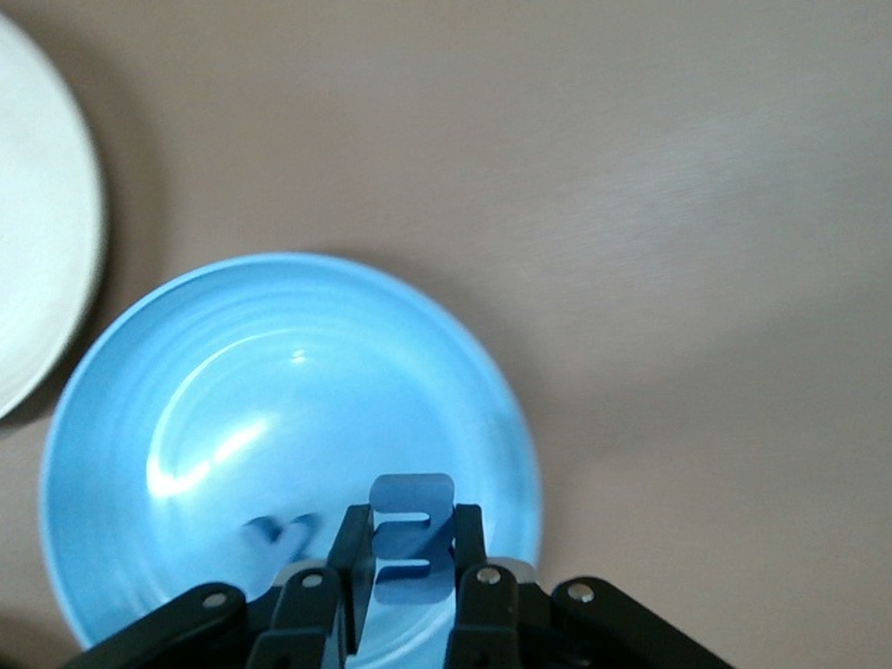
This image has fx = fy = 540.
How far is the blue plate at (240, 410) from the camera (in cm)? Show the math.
Actual size ≈ 19.1 cm
Edges: (43, 474), (505, 387)
Size in the image = √((505 − 43)² + (474 − 387)²) = 470 px
Distance = focal length × actual size / size in the image = 540 × 19.1 / 470 = 21.9 cm
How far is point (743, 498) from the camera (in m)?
0.225
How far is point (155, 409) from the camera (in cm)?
23.4
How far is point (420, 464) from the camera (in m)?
0.228
